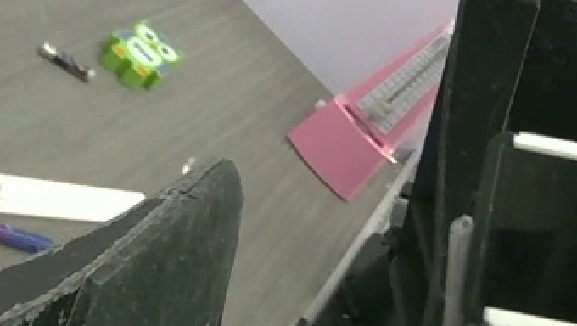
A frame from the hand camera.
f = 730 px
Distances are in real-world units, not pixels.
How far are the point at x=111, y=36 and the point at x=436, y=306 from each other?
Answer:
approx. 0.563 m
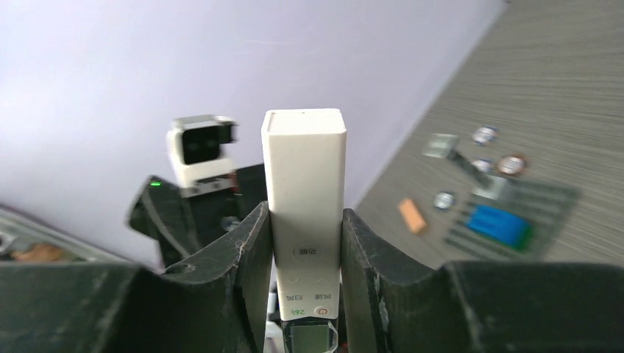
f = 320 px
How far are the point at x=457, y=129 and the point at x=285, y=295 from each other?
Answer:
approx. 0.548 m
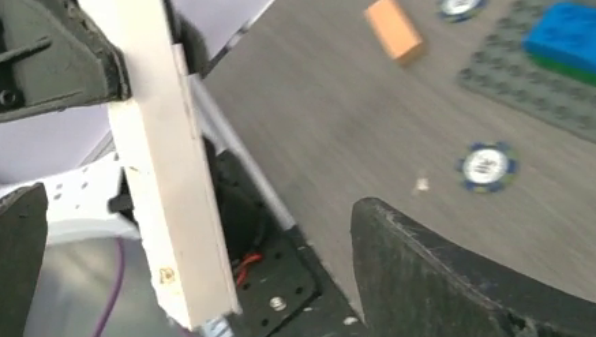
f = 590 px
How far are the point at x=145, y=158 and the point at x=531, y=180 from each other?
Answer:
approx. 0.308 m
